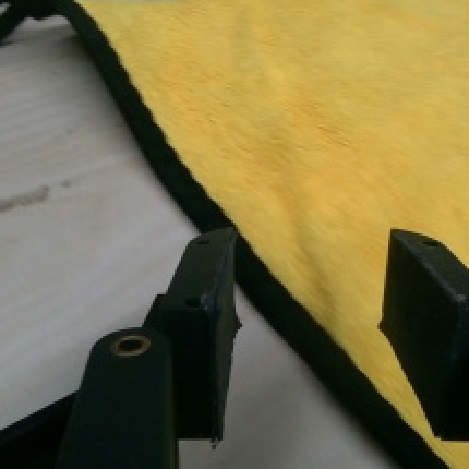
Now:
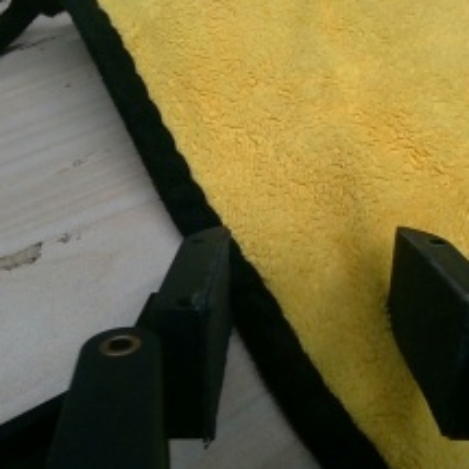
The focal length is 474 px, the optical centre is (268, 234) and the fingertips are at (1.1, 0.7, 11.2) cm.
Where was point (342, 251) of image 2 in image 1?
[280, 195]
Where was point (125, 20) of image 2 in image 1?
[108, 26]
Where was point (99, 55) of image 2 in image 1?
[93, 50]
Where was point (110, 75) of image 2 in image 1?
[102, 65]
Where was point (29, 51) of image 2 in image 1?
[18, 46]
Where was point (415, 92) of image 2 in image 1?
[325, 90]
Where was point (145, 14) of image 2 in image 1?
[122, 22]
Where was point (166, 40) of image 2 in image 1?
[140, 43]
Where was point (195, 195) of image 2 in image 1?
[170, 155]
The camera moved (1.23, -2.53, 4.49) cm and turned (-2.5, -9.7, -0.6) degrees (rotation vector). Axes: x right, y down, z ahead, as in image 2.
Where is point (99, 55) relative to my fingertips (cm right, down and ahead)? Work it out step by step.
Same point in image 1: (93, 50)
Lens distortion: small
With the camera's turn undone = (93, 50) rotated by (2.5, 9.7, 0.6) degrees = (179, 34)
Shift in x = 179 - 99 = 80 px
Pixels from centre = 179 - 268 = -89 px
Depth = (focal length × move right - pixels from centre × move ahead) / shift = (474 × 1.23 - (-89) × 4.49) / 80 = (583.02 - (-399.61)) / 80 = 982.63 / 80 = 12.3 cm
Right of the camera = (x - centre x) × depth / focal length = (99 - 268) × 12.3 / 474 = -4.4 cm
Down from the camera = (y - centre y) × depth / focal length = (55 - 234) × 12.3 / 474 = -4.6 cm
From the fingertips = (right, down, depth) - fingertips = (-4.4, -4.6, 12.3) - (1.1, 0.7, 11.2) = (-5.5, -5.3, 1.1) cm
Between the fingers? no
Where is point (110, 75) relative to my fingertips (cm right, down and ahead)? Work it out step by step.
Same point in image 1: (102, 65)
Lens distortion: small
With the camera's turn undone = (102, 65) rotated by (2.5, 9.7, 0.6) degrees = (188, 48)
Shift in x = 188 - 110 = 78 px
Pixels from centre = 188 - 268 = -80 px
Depth = (focal length × move right - pixels from centre × move ahead) / shift = (474 × 1.23 - (-80) × 4.49) / 78 = (583.02 - (-359.2)) / 78 = 942.22 / 78 = 12.1 cm
Right of the camera = (x - centre x) × depth / focal length = (110 - 268) × 12.1 / 474 = -4.0 cm
Down from the camera = (y - centre y) × depth / focal length = (75 - 234) × 12.1 / 474 = -4.1 cm
From the fingertips = (right, down, depth) - fingertips = (-4.0, -4.1, 12.1) - (1.1, 0.7, 11.2) = (-5.1, -4.8, 0.9) cm
Between the fingers? no
